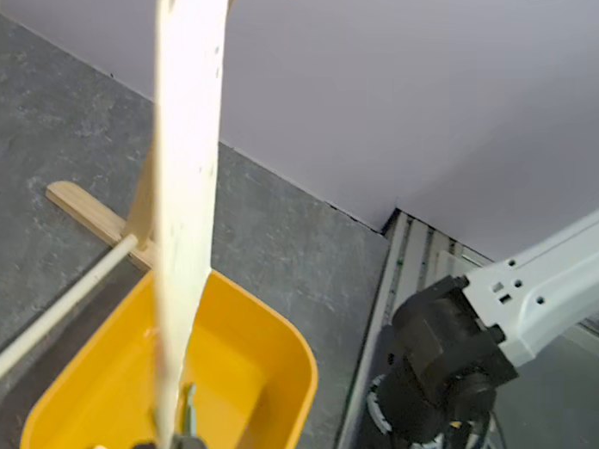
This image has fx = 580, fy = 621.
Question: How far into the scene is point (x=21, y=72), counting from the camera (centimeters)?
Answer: 71.1 cm

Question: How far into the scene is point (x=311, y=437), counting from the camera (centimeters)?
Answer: 55.2 cm

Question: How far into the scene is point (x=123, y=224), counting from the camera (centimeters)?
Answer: 59.8 cm

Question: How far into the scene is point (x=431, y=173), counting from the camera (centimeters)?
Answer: 81.9 cm

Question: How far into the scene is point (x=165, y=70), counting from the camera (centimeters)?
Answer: 7.0 cm

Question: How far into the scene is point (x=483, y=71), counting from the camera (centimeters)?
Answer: 73.7 cm

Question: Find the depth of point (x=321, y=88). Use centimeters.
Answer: 78.7 cm

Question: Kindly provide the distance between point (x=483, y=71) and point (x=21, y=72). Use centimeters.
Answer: 57.9 cm

